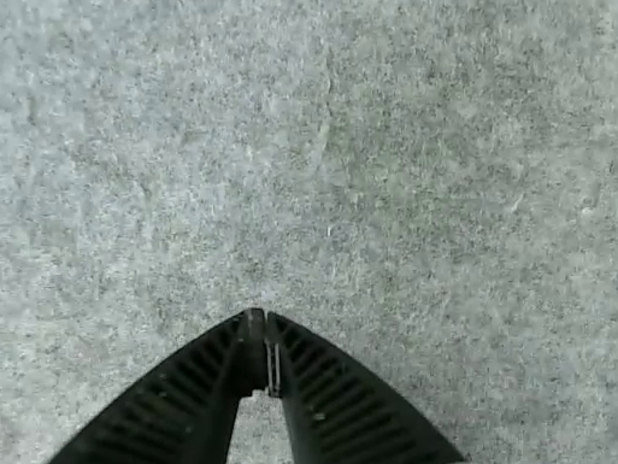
The camera is separated from point column 376, row 250 by 213 millimeters.
The range from the camera to point column 141, row 422 is 91 millimeters.
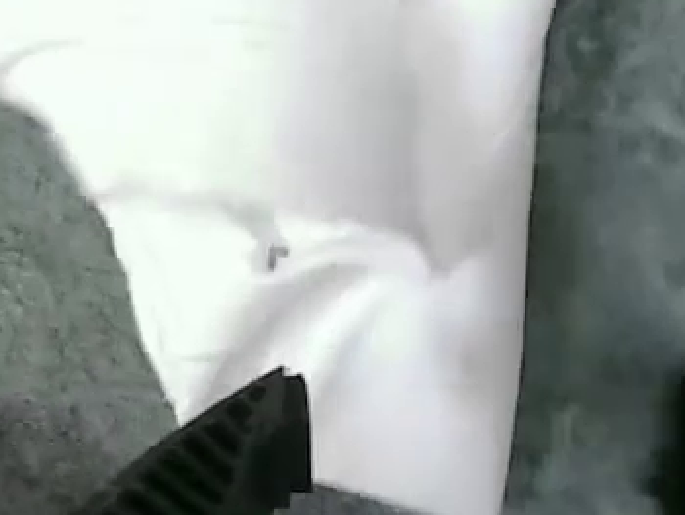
The camera is separated from point column 629, row 437 by 164 millimeters.
The range from the camera to point column 94, row 353 is 200 millimeters.
